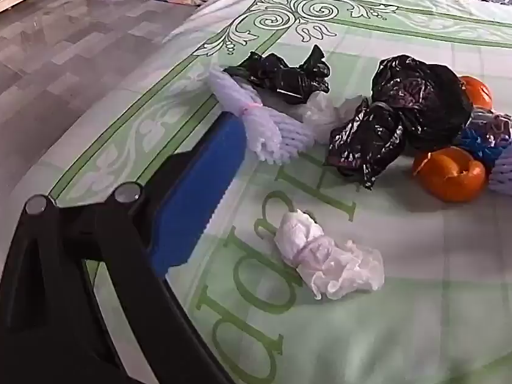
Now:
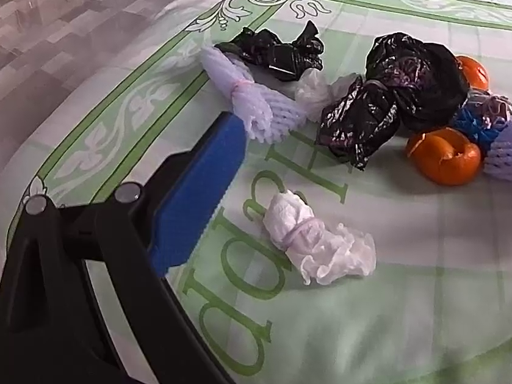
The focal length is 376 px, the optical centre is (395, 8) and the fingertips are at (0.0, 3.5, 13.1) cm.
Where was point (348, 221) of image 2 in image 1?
[357, 238]
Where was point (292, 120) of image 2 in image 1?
[301, 142]
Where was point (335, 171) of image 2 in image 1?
[344, 190]
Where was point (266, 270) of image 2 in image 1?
[277, 286]
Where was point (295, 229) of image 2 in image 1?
[306, 246]
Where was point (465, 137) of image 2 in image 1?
[470, 154]
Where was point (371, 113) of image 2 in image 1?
[377, 134]
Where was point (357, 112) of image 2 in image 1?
[364, 133]
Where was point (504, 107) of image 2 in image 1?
[508, 125]
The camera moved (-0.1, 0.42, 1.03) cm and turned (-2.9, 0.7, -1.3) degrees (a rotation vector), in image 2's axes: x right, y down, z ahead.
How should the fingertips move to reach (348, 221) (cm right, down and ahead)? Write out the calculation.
In image 1: (357, 238)
Lens distortion: too large to triangulate
Depth ≈ 25.0 cm
Right of the camera ≈ -3.6 cm
Down from the camera ≈ 16.1 cm
Offset = (right, down, depth) - fingertips = (-3.6, 16.1, 25.0) - (0.0, 3.5, 13.1) = (-3.6, 12.6, 11.9) cm
Between the fingers? no
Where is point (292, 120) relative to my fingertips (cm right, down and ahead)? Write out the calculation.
In image 1: (301, 142)
Lens distortion: too large to triangulate
Depth ≈ 31.0 cm
Right of the camera ≈ -9.0 cm
Down from the camera ≈ 9.8 cm
Offset = (right, down, depth) - fingertips = (-9.0, 9.8, 31.0) - (0.0, 3.5, 13.1) = (-9.0, 6.3, 17.9) cm
Between the fingers? no
